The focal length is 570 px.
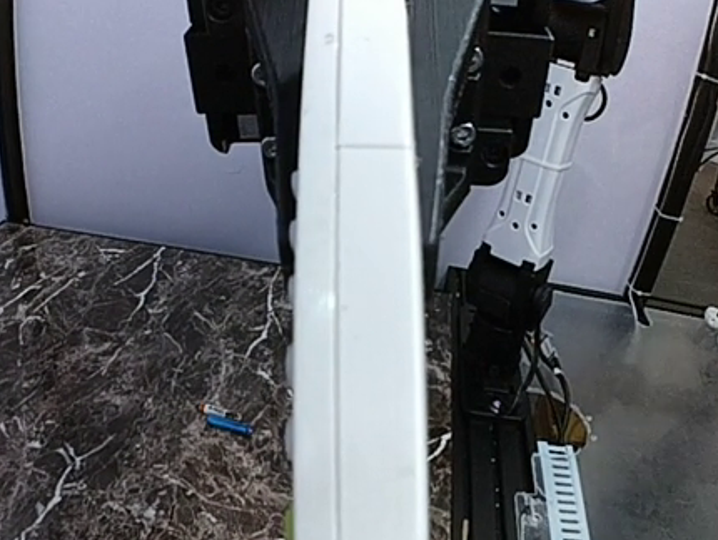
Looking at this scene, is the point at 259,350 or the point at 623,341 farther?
the point at 623,341

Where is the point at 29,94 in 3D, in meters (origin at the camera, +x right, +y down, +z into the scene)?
(-0.532, -0.289, 0.794)

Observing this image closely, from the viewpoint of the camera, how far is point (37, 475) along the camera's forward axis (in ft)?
1.382

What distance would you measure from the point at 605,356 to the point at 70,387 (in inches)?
24.78

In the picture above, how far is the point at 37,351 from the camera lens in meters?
0.560

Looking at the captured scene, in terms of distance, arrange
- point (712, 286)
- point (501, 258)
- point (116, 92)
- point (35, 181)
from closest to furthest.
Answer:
point (501, 258) < point (116, 92) < point (35, 181) < point (712, 286)

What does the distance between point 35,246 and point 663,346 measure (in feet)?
2.990

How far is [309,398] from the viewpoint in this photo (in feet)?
0.212

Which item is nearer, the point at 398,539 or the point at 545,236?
the point at 398,539

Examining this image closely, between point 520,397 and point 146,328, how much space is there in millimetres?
425

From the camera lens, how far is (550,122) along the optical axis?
18.99 inches

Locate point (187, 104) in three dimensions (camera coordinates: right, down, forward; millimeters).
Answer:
(-246, -240, 781)

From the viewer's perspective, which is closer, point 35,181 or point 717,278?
point 35,181

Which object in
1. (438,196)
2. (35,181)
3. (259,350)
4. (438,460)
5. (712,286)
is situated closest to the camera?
(438,196)

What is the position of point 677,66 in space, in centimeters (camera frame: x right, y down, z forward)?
(43.1, -28.0, 66.4)

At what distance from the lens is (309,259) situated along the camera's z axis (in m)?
0.070

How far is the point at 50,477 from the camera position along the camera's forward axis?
423 millimetres

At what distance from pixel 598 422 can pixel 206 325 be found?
0.456 metres

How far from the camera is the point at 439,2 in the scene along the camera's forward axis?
4.57 inches

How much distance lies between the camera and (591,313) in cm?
77.2

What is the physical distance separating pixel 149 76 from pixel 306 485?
82.3 cm

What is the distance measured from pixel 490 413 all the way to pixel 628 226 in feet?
1.326

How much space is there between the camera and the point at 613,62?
42.7 centimetres
